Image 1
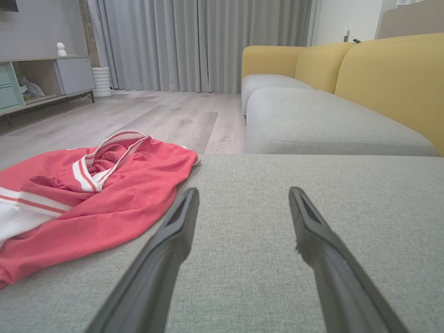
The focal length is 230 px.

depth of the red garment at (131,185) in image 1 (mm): 289
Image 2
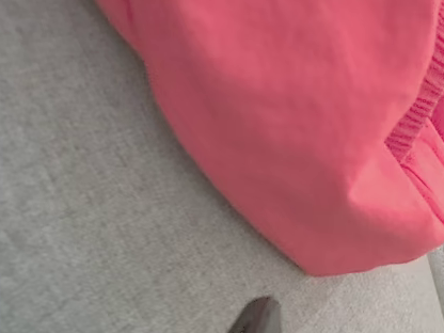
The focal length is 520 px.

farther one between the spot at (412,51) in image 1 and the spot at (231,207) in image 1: spot at (412,51) in image 1
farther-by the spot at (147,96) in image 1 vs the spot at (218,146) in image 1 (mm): 1675
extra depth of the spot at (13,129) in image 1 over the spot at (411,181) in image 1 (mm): 1537
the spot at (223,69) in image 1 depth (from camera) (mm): 3544
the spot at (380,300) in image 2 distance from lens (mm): 257
